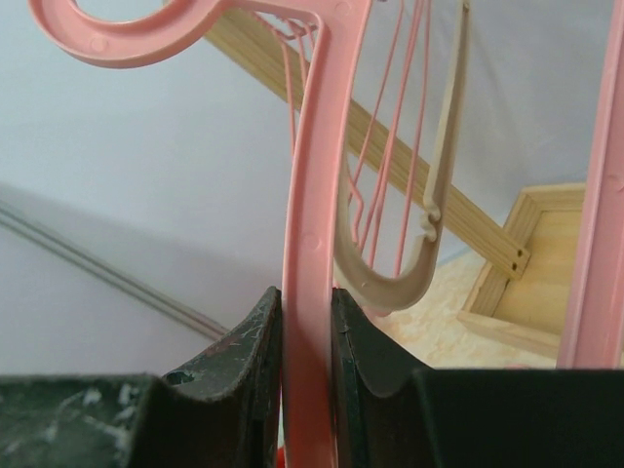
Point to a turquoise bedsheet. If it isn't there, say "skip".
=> skip
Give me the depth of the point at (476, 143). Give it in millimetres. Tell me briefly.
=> 642 mm, roughly.
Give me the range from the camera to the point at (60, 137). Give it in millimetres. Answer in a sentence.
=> The depth is 742 mm.
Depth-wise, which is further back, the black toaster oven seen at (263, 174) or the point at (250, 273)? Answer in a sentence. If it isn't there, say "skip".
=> skip
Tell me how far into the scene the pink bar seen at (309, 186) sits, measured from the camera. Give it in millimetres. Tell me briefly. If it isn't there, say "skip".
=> 134 mm, roughly.
